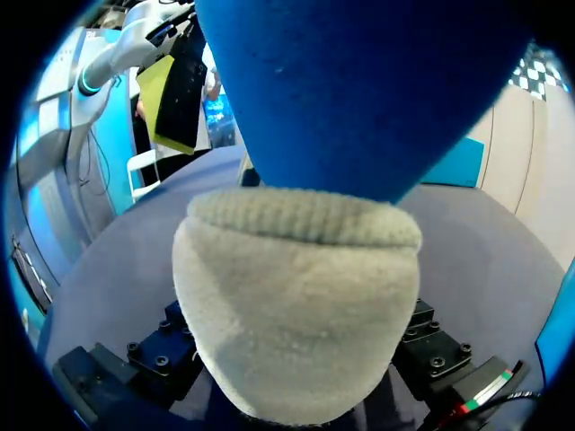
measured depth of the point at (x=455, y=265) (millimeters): 159
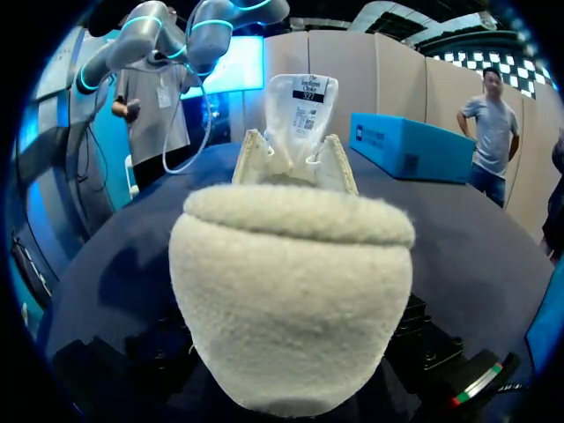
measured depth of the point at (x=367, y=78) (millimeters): 1323
